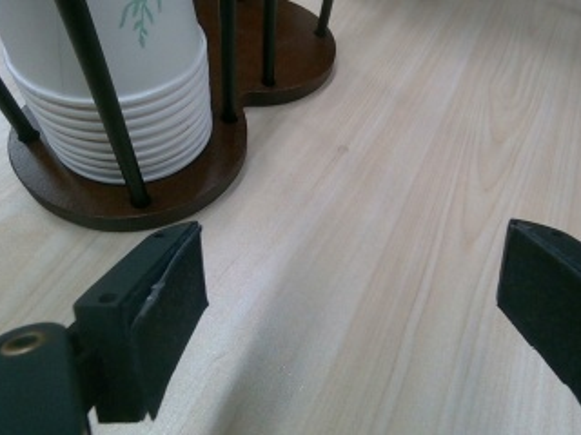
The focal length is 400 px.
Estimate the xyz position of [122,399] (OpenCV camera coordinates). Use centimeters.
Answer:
(-2.9, 3.1, 6.9)

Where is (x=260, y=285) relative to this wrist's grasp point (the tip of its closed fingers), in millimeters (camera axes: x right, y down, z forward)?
(-29, 21, 56)

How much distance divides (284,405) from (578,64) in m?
0.334

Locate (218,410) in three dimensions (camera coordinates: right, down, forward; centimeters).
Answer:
(-2.5, 6.8, 14.0)

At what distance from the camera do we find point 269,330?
0.518 feet

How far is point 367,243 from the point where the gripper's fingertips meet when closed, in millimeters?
75

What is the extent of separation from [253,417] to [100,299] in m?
0.095

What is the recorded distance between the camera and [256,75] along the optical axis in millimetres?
228

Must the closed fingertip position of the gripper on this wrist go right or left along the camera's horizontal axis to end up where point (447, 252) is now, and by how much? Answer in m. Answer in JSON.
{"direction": "right", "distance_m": 0.059}

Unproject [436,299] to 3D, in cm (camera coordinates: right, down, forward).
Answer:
(6.5, 3.7, 17.2)

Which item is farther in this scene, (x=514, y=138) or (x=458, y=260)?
(x=514, y=138)

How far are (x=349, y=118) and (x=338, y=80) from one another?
0.035m

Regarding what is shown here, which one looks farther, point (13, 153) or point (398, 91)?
point (398, 91)

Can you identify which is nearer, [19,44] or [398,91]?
[19,44]

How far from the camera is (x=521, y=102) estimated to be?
25.9cm

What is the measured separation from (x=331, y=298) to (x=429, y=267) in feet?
0.166

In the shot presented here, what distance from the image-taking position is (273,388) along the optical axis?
146 millimetres

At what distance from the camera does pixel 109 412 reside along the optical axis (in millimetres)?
70

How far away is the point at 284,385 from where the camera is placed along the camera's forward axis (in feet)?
0.482

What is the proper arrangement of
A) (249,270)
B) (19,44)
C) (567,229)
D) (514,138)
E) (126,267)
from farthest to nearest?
(514,138) → (567,229) → (249,270) → (19,44) → (126,267)

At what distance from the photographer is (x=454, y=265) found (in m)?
0.182

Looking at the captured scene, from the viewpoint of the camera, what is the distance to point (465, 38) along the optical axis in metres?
0.297

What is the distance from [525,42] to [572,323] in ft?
1.033

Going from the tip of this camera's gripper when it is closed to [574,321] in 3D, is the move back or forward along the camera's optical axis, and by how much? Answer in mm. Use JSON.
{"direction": "back", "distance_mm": 42}

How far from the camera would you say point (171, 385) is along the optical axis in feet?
0.471

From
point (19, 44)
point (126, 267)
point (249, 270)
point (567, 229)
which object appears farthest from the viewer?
point (567, 229)

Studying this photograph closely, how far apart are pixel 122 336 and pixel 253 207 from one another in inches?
5.02
